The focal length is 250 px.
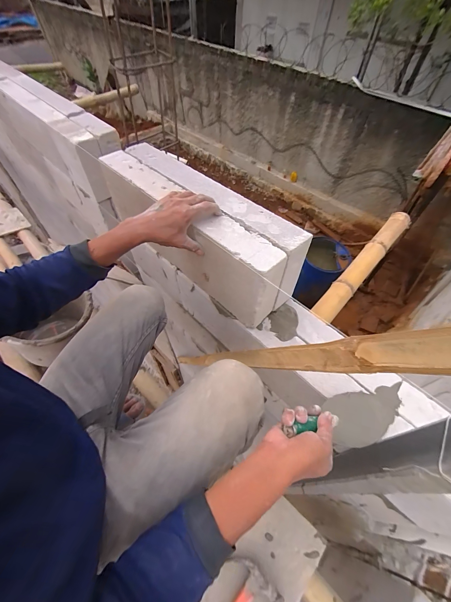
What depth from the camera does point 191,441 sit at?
0.38 meters

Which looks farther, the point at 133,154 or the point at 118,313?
the point at 133,154

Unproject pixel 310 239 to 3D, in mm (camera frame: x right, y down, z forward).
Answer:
(170, -124, 510)

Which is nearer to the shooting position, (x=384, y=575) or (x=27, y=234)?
(x=384, y=575)

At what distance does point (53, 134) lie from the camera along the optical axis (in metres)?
0.84

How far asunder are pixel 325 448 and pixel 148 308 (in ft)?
1.36

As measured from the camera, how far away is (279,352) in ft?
1.41

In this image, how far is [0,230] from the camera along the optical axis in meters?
1.21

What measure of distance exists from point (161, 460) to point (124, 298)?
0.32 m

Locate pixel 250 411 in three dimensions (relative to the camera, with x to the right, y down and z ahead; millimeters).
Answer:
(39, 172, 397)

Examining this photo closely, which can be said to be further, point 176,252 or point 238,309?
point 176,252

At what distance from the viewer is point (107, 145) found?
81.7 centimetres

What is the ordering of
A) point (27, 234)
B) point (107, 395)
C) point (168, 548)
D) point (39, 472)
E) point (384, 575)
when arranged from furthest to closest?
point (27, 234), point (384, 575), point (107, 395), point (168, 548), point (39, 472)

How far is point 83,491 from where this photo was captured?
28.8 cm

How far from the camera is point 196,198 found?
50.9 cm

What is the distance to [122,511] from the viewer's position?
359mm

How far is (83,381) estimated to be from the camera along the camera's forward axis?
492 mm

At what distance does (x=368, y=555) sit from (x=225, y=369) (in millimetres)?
1036

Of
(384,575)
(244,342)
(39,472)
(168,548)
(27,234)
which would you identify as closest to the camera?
(39,472)

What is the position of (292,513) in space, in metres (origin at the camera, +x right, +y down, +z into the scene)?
(0.157, 0.496, 0.592)

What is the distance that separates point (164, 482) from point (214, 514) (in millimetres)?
97

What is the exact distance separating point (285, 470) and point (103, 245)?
0.45 m

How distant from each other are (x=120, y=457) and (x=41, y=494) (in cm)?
21.1
